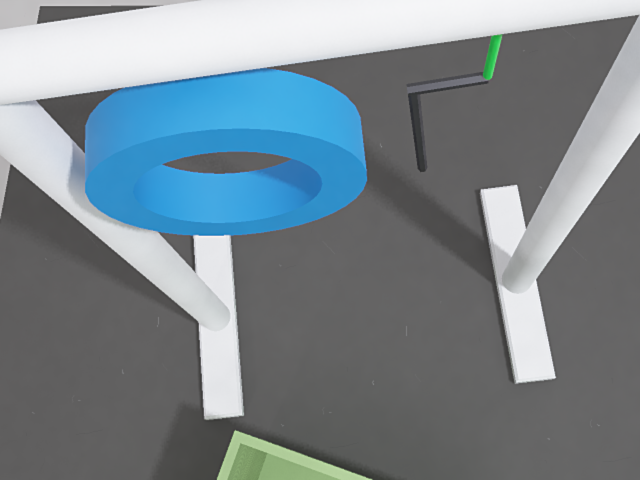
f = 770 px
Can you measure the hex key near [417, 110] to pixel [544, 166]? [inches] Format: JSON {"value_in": 14.7}
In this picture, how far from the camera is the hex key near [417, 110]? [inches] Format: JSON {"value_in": 12.3}
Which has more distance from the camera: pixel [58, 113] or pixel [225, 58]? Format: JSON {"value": "pixel [58, 113]"}
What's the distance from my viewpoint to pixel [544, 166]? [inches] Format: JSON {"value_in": 25.8}
